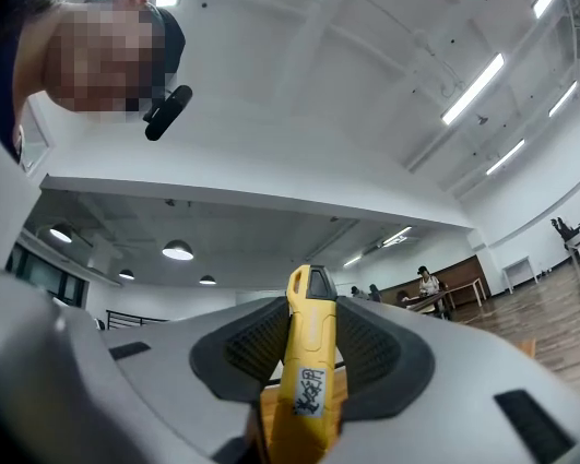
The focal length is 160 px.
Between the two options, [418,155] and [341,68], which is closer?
[341,68]

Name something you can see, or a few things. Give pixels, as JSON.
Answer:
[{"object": "yellow utility knife", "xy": [309, 377]}]

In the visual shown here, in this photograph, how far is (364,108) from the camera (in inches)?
85.09

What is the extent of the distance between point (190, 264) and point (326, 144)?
684.6 centimetres

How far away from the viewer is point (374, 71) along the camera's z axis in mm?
1604

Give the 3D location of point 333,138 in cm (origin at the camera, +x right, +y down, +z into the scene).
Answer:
(73.2, -162.6, 251.8)

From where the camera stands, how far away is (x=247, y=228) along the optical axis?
17.547ft

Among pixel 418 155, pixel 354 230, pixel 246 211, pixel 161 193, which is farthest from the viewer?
pixel 354 230

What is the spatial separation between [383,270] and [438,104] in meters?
7.154

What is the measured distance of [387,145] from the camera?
9.028 feet

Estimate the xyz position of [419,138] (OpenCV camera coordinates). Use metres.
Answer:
(2.664, -1.930, 2.474)

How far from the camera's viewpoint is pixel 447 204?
3155mm

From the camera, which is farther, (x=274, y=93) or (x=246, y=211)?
(x=246, y=211)

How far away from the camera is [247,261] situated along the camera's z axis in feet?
23.669

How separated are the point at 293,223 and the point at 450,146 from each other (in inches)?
187.50

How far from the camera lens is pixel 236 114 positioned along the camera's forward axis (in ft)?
6.866

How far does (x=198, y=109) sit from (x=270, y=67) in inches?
47.33

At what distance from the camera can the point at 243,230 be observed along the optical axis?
543.9cm
